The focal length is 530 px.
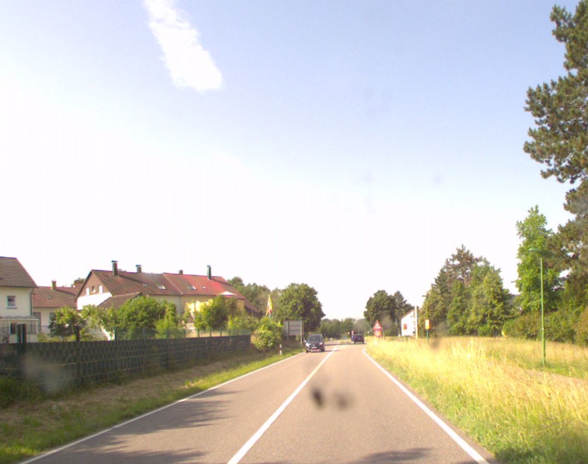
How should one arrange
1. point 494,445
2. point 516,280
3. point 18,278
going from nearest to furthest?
point 494,445 < point 18,278 < point 516,280

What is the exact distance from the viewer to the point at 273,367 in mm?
28019

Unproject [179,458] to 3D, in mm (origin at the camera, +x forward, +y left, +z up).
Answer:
(6665, 1492, -2939)

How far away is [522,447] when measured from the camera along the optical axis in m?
5.77

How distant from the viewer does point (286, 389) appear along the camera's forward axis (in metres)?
15.0

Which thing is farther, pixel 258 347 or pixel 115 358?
pixel 258 347

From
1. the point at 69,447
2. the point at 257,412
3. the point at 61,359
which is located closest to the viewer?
the point at 69,447

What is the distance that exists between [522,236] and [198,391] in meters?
65.1

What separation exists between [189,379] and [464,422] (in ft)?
48.0

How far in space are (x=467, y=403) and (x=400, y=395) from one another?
3.80 metres

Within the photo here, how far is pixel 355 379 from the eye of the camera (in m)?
17.8

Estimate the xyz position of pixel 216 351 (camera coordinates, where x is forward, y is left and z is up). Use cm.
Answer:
(3050, 440, -694)

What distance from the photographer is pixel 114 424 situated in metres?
10.4

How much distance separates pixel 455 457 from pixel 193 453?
136 inches

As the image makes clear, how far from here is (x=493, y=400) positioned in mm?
7179

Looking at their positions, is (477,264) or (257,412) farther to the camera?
(477,264)

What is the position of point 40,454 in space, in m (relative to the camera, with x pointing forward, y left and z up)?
(7.85, 3.83, -3.35)

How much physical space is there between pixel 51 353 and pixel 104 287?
198 ft

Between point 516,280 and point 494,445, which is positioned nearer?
point 494,445

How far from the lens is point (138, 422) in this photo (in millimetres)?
10300

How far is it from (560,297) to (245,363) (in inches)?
2165

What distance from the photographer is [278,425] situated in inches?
342

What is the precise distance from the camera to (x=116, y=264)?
75.4 m
